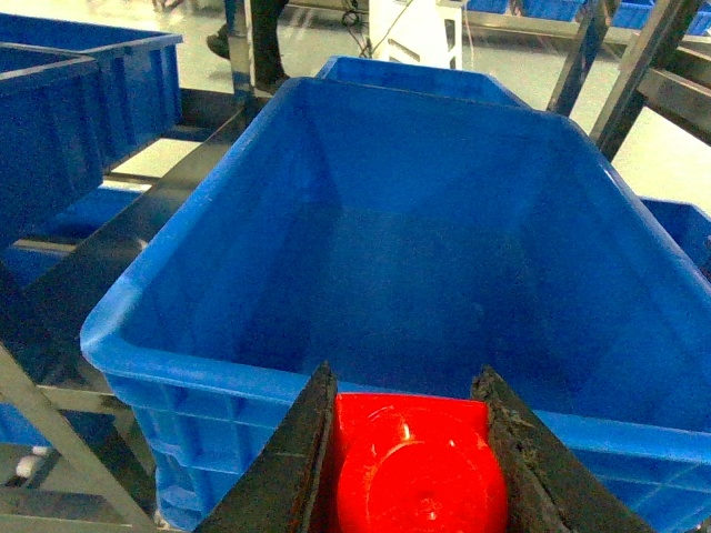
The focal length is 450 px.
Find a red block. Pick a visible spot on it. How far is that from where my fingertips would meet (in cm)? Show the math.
Where the fingertips would meet: at (400, 377), depth ~ 10.1 cm
Red block: at (417, 466), depth ~ 7.0 cm
Forward = object depth - fingertip depth = 7.0 - 10.1 = -3.1 cm
Right of the fingertips ~ 0.0 cm
Down from the fingertips ~ 0.7 cm
Total distance = sqrt(forward**2 + right**2 + down**2) = sqrt((-3.1)**2 + 0.0**2 + 0.7**2) = 3.2 cm
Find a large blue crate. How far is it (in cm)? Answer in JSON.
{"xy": [422, 233], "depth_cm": 58.5}
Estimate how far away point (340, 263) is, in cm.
52.0
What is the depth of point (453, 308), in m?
0.484
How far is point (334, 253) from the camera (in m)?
0.533
